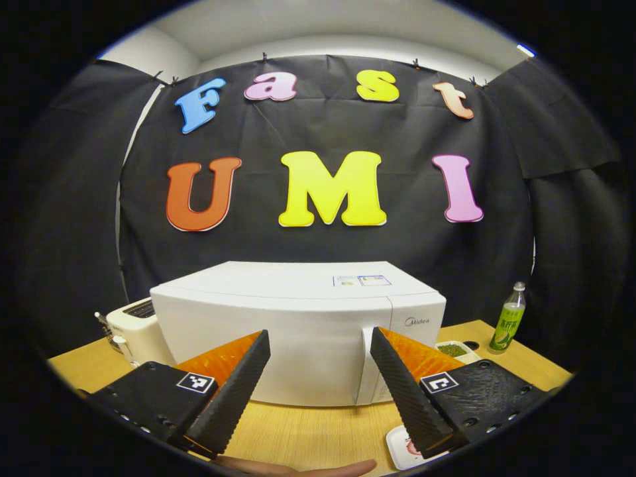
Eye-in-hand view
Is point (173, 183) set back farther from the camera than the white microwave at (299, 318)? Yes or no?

Yes.

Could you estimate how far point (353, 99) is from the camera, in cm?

Roughly 66.9 centimeters.

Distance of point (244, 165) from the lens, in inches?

Roughly 26.1 inches.

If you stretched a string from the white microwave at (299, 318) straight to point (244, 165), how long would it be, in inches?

Roughly 25.1 inches.

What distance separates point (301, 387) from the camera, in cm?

Roughly 22.2 centimeters.

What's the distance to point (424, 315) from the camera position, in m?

Roughly 0.211 meters.

